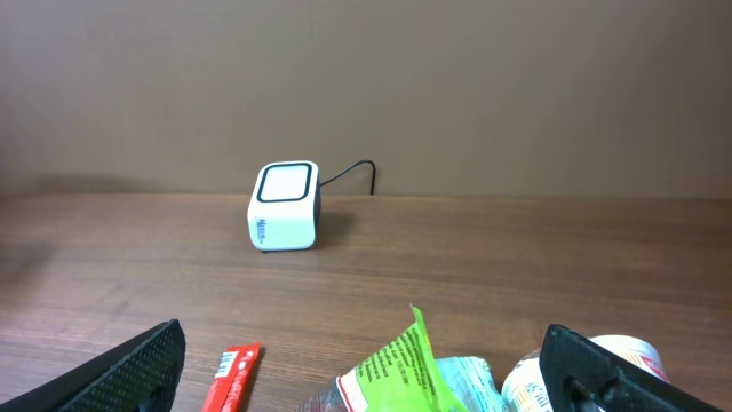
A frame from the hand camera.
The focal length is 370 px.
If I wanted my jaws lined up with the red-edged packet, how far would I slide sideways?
left by 11.0 cm
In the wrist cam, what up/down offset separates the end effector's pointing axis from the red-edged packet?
down by 19.0 cm
